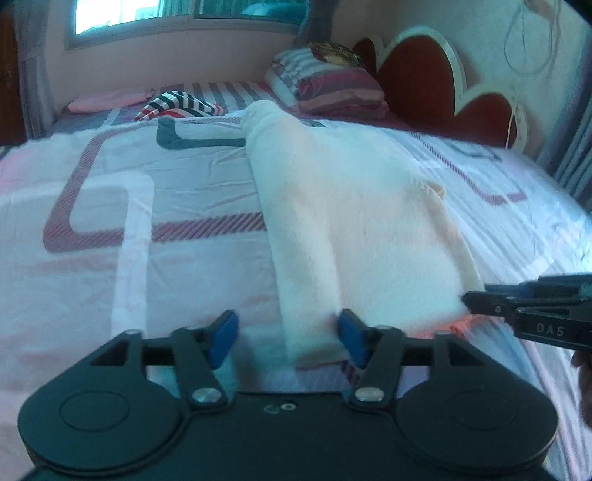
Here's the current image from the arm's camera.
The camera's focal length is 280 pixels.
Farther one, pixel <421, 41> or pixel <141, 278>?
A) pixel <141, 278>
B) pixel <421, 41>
B) pixel <421, 41>
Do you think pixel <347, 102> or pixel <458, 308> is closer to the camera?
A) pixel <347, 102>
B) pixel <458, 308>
B) pixel <458, 308>
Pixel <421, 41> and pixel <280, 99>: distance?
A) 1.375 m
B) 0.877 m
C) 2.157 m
B) 0.877 m
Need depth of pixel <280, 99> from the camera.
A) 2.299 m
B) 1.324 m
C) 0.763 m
B) 1.324 m
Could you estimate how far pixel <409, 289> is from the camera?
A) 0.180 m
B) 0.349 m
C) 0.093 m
A) 0.180 m
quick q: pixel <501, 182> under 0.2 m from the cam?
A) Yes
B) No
B) No
